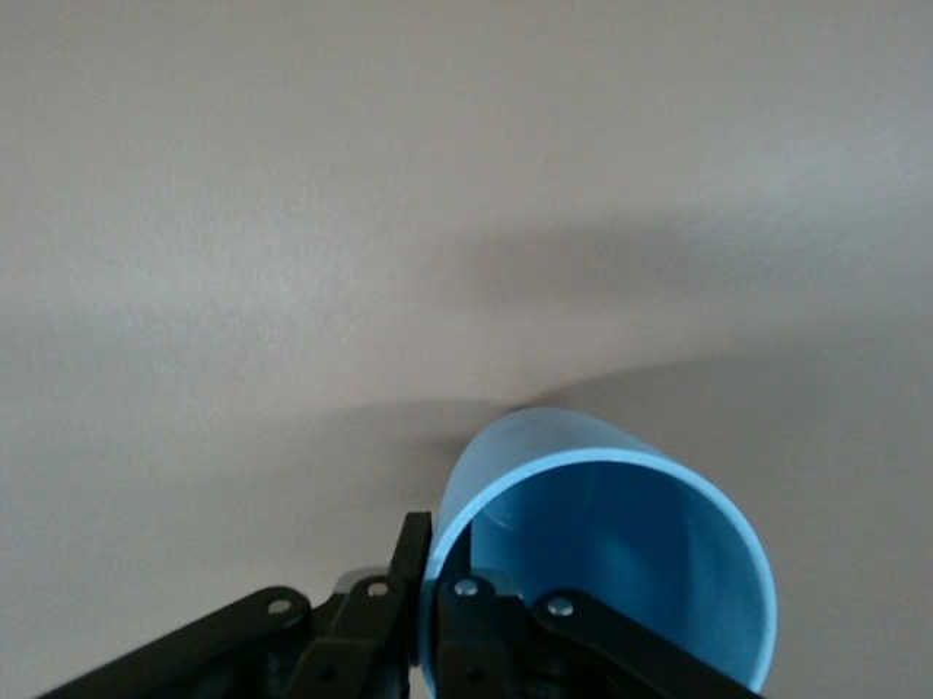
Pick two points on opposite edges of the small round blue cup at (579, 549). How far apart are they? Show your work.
Physical span ≈ 7.7 cm
Edges: (430, 550), (762, 549)
Span in the image = √((762 − 430)² + (550 − 549)²) = 332 px
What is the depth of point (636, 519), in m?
0.20
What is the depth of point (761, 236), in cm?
21.4
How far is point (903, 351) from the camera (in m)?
0.22
